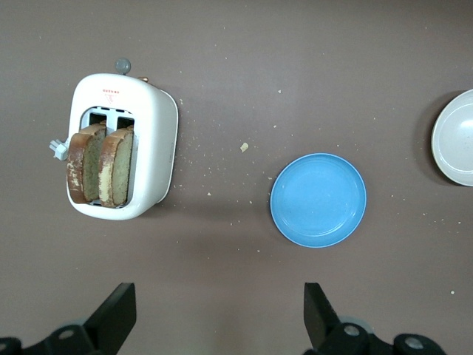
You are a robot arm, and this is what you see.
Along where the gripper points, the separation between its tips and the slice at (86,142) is 21.1 cm.
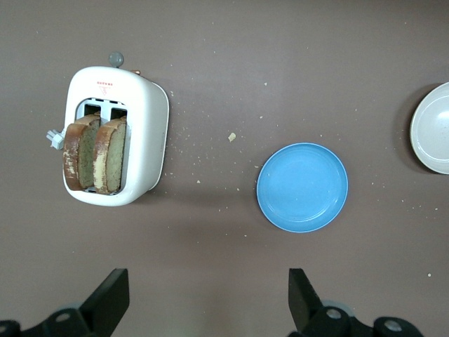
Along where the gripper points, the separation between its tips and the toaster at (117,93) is 26.4 cm.
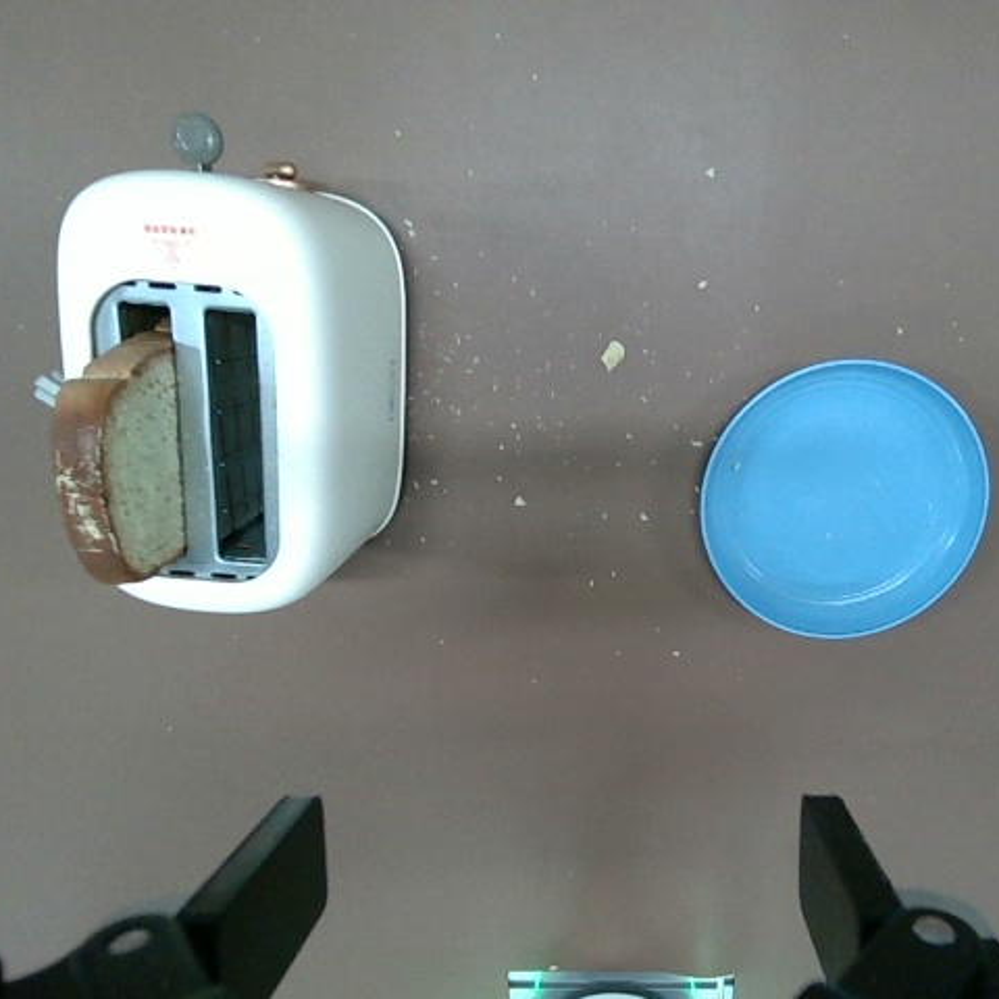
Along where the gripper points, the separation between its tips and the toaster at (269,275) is 22.8 cm.
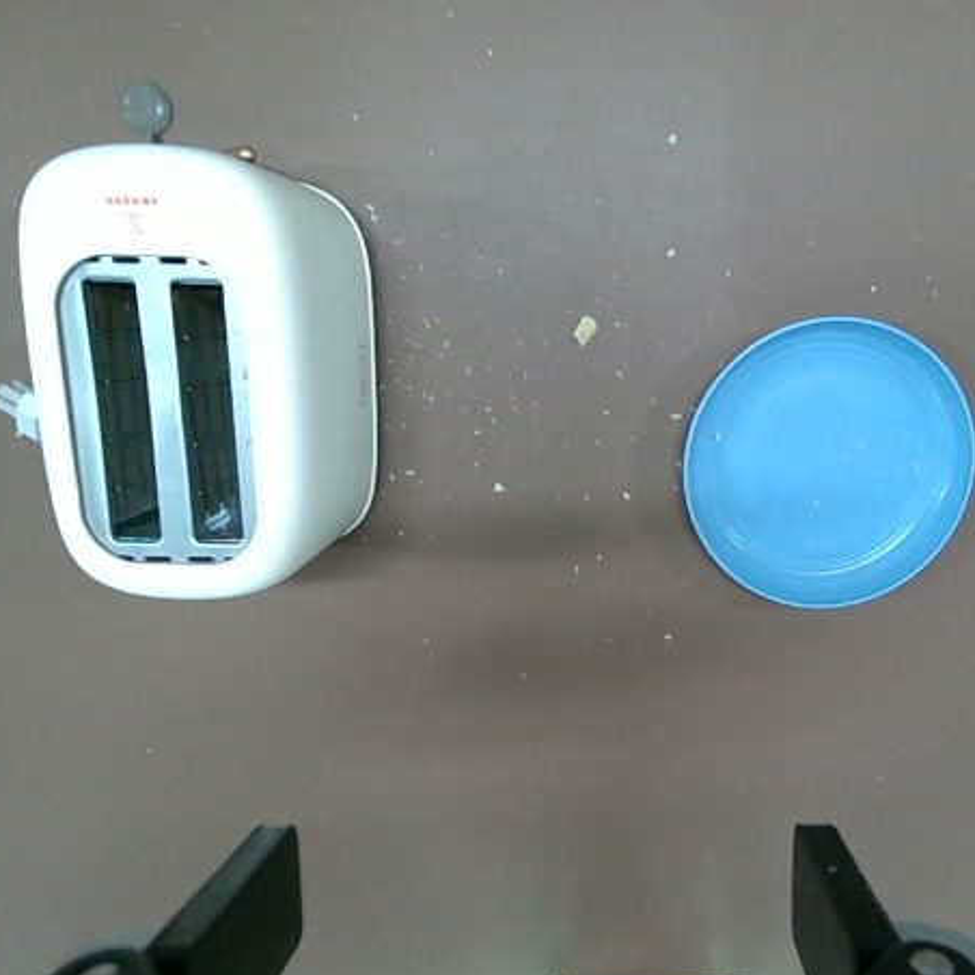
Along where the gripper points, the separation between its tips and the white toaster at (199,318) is 26.6 cm.
